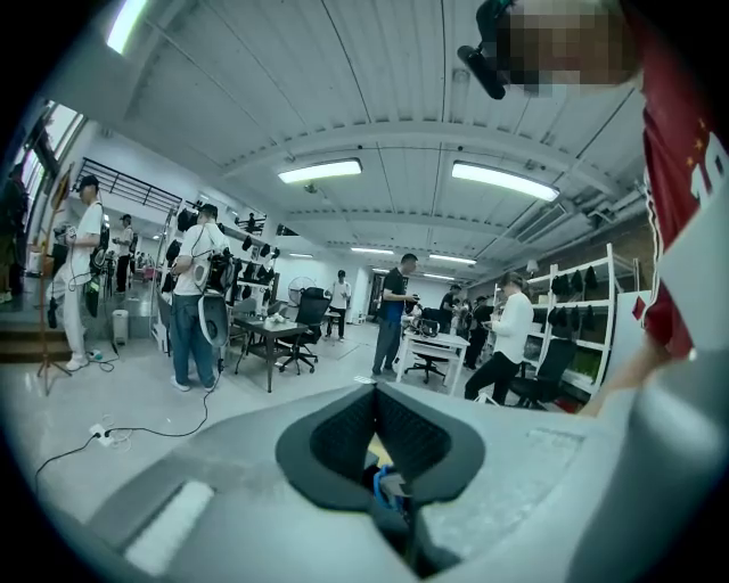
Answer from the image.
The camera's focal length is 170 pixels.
Operator: is point (474, 241) further away than 7.2 metres from cam
Robot: No.
Operator: How far is point (382, 196) beyond point (442, 161) as seen from the camera in m? Answer in a sentence.
Robot: Depth difference is 0.99 metres.
Operator: Need depth of point (398, 146) from the camera. In m, please. Answer in a sentence.
Robot: Its depth is about 1.57 metres.
Operator: Give me the depth of point (512, 178). In m, please. Answer in a sentence.
Robot: Point (512, 178) sits about 1.14 metres away.
Operator: Is point (344, 342) or is point (451, 361) the farther one from the camera? Tell me briefly.
Robot: Point (344, 342).
Operator: Estimate the distance that separates point (344, 342) and point (512, 178). In m, please. Tell me briefly.
Robot: Approximately 3.84 metres.
